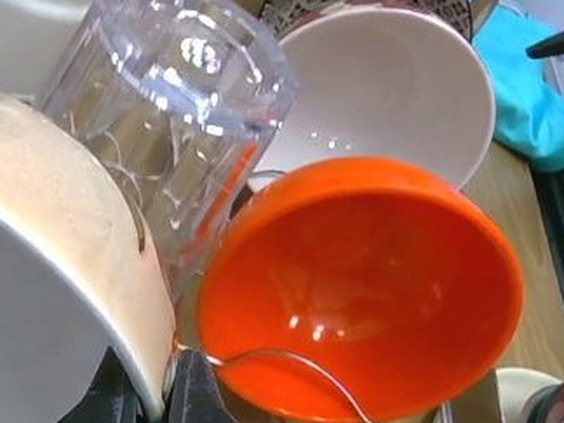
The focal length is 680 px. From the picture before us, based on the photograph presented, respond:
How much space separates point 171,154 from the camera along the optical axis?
8.15 inches

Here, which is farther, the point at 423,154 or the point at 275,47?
the point at 423,154

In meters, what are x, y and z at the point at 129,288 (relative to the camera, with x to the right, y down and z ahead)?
(-0.027, 0.014, 0.119)

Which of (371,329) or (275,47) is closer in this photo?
(275,47)

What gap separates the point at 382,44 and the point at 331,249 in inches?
3.82

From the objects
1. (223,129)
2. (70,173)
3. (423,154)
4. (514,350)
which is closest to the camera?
(70,173)

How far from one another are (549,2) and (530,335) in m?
0.577

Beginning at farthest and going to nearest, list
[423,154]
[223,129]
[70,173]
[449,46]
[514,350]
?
[514,350], [423,154], [449,46], [223,129], [70,173]

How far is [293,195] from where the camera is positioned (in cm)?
21.3

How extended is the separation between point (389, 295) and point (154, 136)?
10.5 centimetres

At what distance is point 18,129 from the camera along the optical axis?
4.91 inches

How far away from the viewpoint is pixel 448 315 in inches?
9.76

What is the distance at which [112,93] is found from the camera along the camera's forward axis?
0.651 ft

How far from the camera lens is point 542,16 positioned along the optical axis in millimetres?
930

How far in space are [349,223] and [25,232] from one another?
0.152 meters

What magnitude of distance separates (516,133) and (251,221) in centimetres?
50.4

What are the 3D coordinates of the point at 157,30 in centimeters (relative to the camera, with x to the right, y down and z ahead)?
(-3.7, -5.4, 20.6)

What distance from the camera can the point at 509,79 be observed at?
687 millimetres

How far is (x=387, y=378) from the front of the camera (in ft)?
0.852

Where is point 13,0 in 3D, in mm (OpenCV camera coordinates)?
(-97, -76, 243)

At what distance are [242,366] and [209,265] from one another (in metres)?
0.048

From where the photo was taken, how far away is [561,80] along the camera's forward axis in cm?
89.9

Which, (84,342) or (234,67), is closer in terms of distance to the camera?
(84,342)
